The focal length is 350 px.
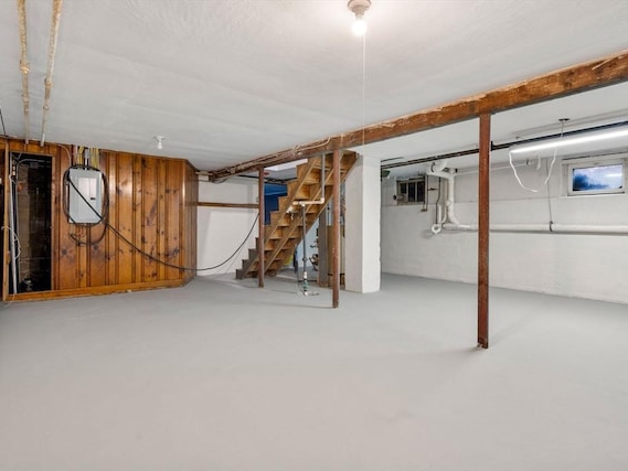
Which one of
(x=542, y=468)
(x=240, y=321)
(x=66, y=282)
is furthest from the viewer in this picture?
(x=66, y=282)

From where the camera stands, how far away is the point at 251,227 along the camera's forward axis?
7772 mm

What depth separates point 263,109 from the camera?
10.9 ft

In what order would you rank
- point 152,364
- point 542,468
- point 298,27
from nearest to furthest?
point 542,468 → point 298,27 → point 152,364

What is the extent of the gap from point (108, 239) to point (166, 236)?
2.62ft

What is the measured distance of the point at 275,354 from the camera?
2.64m

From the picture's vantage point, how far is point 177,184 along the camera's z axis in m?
5.79

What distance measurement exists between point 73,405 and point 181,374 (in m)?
0.58

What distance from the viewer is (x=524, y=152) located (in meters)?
4.85

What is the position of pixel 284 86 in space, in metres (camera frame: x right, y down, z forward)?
(-0.23, -1.16, 2.75)

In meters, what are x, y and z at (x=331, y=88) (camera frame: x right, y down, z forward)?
(0.14, -1.16, 2.79)

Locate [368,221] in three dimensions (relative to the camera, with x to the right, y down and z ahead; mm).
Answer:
(789, -209, 5116)

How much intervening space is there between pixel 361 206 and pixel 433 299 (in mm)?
1610

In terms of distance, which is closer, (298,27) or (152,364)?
(298,27)

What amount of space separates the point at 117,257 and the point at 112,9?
13.9ft

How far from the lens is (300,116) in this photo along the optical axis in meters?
3.50

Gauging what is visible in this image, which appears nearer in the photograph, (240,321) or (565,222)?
(240,321)

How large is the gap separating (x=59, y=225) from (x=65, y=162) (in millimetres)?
864

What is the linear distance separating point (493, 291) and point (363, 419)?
432cm

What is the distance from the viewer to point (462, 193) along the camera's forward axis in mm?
6355

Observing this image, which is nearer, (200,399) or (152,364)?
(200,399)

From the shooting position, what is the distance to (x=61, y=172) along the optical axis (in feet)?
16.0

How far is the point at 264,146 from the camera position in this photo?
4.83 metres
